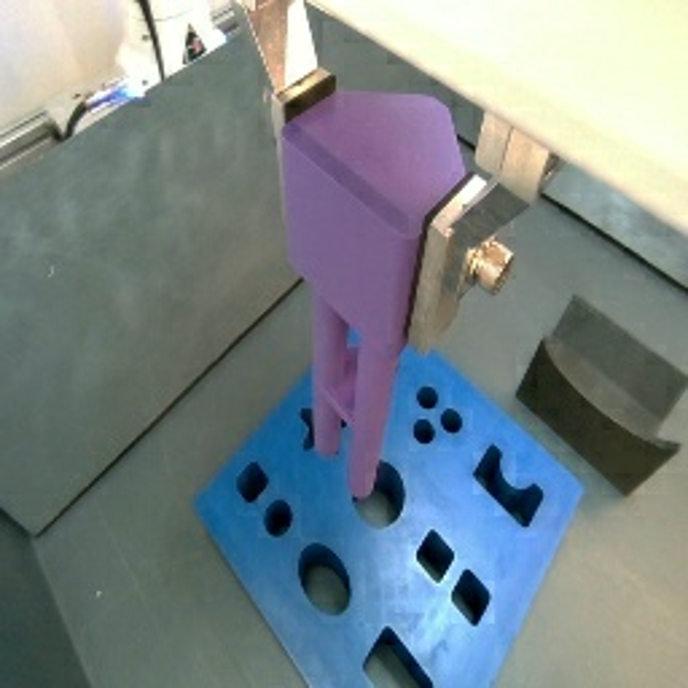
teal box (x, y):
Teal box not visible.
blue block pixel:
(407,552)
